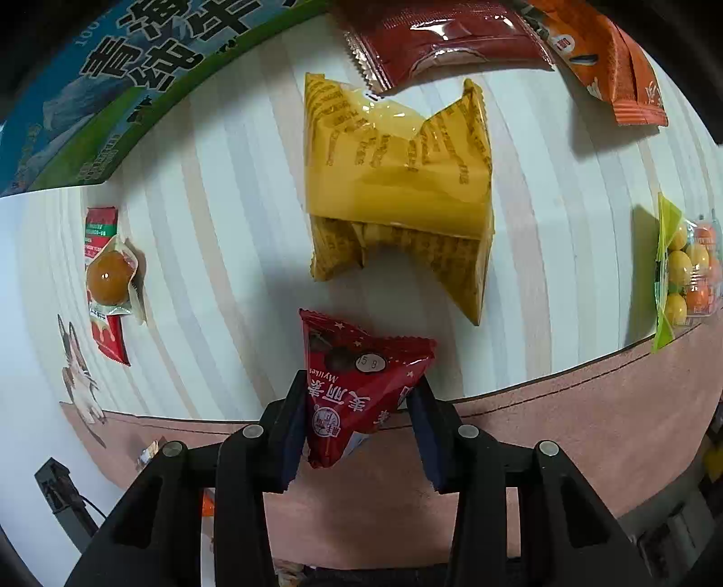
Is the surface at column 338, row 512 more in the foreground than the surface at column 518, row 349?
A: Yes
B: No
Answer: B
Estimate depth: the yellow bag at column 398, row 194.
A: 13.3 cm
B: 6.9 cm
C: 25.7 cm
D: 3.6 cm
Answer: B
Please tell me the depth of the red pouch at column 357, row 384 as seen from the camera.
A: 14.5 cm
B: 10.0 cm
C: 21.1 cm
Answer: B
Camera-to-surface at column 485, row 486 range?
A: 5.3 cm
B: 3.1 cm
Answer: A
What is the distance between the camera and the surface at column 421, row 198?
A: 6.8 cm
B: 14.0 cm
Answer: A
Would the surface at column 164, row 219 be farther from the viewpoint than the surface at column 404, row 188?
A: No
B: Yes
Answer: B
Distance of the surface at column 324, row 66 from the lens?
A: 4.4 cm
B: 9.4 cm
C: 2.0 cm
D: 20.4 cm
Answer: B
